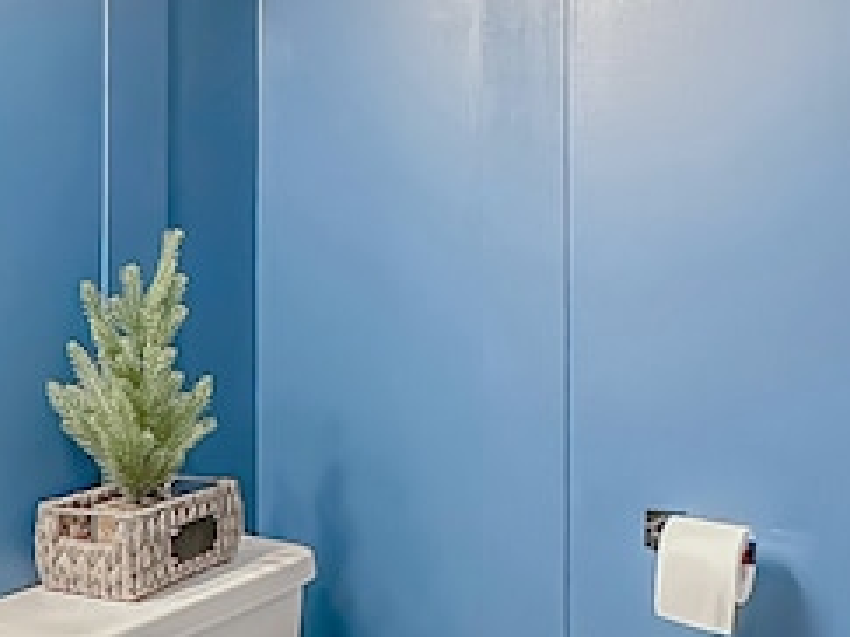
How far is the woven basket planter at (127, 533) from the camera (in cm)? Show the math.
Endpoints: (33, 550), (245, 533)
Real span ≈ 29.0 cm
Span in the image = sqrt((245 - 33)^2 + (550 - 533)^2) = 213 px
Focal length ≈ 1210 px
Depth = focal length * real span / span in the image = 1210 * 29.0 / 213 = 164.7 cm
